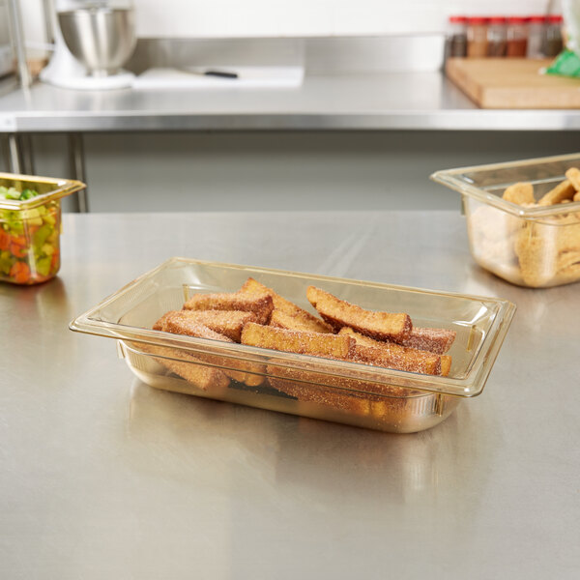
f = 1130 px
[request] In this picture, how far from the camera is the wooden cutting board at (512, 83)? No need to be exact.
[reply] Depth: 107 inches.
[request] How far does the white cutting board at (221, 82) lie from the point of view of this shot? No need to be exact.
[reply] Looks like 117 inches.
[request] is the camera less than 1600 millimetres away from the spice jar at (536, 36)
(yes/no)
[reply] no
